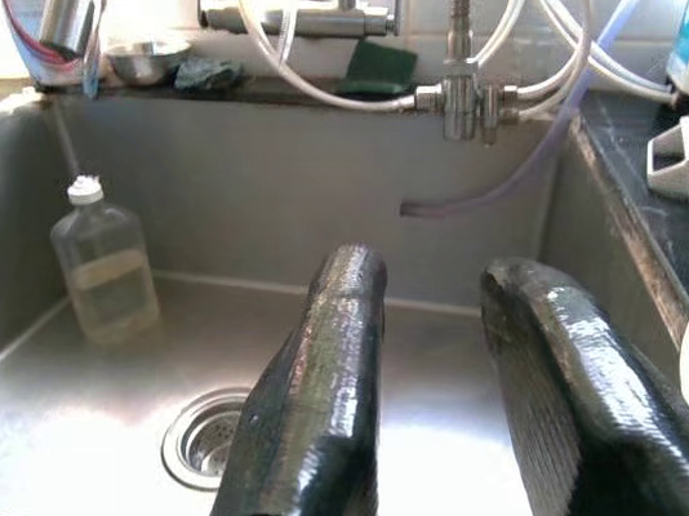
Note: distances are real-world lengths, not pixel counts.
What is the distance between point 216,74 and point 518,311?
1.585ft

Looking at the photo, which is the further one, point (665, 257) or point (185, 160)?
point (185, 160)

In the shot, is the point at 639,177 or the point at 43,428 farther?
the point at 43,428

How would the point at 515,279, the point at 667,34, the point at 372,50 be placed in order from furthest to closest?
the point at 372,50 → the point at 667,34 → the point at 515,279

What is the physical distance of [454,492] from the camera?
0.380m

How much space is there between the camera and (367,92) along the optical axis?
0.466 meters

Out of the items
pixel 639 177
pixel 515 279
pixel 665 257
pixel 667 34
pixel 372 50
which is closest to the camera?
pixel 515 279

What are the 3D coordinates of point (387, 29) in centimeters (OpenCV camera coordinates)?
(3.9, -20.5, 45.4)

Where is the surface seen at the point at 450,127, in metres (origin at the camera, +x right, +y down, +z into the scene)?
(0.072, -0.089, 0.343)

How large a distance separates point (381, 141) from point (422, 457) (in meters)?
0.281

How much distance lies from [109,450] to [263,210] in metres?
0.267

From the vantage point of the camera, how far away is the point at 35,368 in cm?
50.7

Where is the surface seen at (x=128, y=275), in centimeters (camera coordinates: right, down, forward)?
(-21.5, 1.7, 51.8)

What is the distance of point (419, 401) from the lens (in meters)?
0.455

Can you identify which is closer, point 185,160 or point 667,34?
point 667,34

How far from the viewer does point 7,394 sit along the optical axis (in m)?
0.480

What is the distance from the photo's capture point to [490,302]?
90 mm

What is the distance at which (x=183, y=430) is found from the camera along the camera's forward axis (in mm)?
446

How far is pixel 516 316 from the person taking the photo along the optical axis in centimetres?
7.6

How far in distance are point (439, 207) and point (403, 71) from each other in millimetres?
132

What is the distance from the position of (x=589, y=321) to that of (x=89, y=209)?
19.59 inches

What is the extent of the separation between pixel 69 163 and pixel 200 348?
0.253m

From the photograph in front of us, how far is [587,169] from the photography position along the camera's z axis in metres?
0.337
